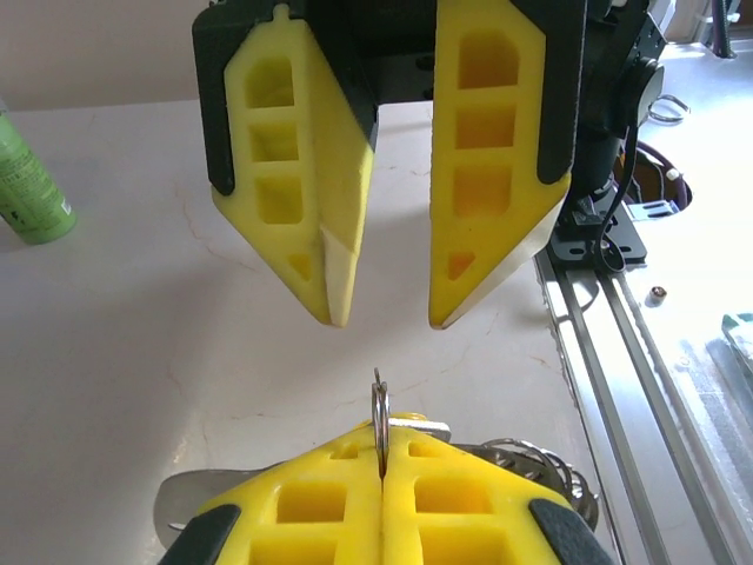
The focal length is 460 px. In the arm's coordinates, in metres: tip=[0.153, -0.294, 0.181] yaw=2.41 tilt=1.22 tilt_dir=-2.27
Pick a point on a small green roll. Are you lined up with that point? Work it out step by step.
Small green roll: at (30, 188)
Where the gripper would land, going straight down: below the picture
Gap right in the picture: about -0.305 m
Gap up in the picture: about 0.285 m
Picture right, in the arm's axes = (cos(yaw), sin(yaw)) = (cos(2.41), sin(2.41)) = (-0.744, 0.668)
Picture up, in the arm's axes = (-sin(yaw), cos(yaw)) = (-0.668, -0.744)
Move = gap right * picture right + gap up * picture up = -0.305 * (-0.744, 0.668) + 0.285 * (-0.668, -0.744) = (0.037, -0.416) m
Goal = tip + move = (0.153, -0.294) + (0.037, -0.416) = (0.190, -0.710) m
Length of the move = sqrt(0.037^2 + (-0.416)^2) = 0.418 m
Lined up (within 0.02 m)? 0.418 >= 0.02, so no
